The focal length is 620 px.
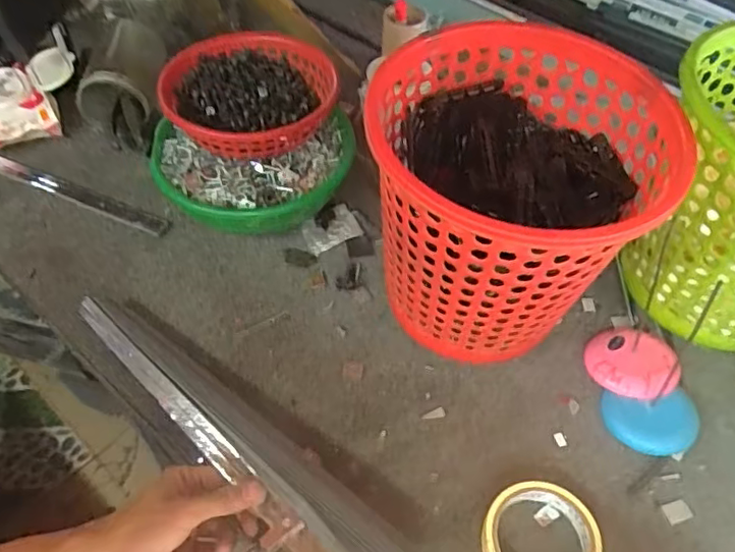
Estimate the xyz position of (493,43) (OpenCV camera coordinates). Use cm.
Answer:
(11.1, -20.5, 54.6)

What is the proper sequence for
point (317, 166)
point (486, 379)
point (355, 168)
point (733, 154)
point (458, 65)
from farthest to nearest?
point (355, 168) > point (317, 166) > point (486, 379) > point (458, 65) > point (733, 154)

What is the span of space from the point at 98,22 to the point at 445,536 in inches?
29.98

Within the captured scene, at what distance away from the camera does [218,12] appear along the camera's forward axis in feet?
2.737

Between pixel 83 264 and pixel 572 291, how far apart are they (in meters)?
0.491

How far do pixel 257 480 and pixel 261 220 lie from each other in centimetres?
27.0

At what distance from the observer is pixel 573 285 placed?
1.627 ft

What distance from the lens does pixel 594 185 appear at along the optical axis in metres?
0.514

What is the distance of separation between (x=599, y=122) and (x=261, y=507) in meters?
0.450

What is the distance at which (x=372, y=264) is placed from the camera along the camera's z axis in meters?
0.681

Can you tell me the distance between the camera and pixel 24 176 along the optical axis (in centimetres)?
71.6

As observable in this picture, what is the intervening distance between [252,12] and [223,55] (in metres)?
0.238

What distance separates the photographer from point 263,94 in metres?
0.672

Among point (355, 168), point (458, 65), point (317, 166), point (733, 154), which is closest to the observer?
point (733, 154)

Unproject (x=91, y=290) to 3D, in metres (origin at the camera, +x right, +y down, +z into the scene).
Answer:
(-0.284, 0.015, 0.636)

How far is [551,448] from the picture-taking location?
57.6cm

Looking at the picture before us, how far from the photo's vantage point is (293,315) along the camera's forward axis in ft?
2.166

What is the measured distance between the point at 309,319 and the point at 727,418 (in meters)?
0.422

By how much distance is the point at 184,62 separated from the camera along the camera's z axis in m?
0.637

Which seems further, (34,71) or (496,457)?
(34,71)

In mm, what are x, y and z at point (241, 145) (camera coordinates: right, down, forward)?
(-123, -128, 607)

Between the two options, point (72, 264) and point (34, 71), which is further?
point (34, 71)

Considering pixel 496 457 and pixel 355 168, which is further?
pixel 355 168
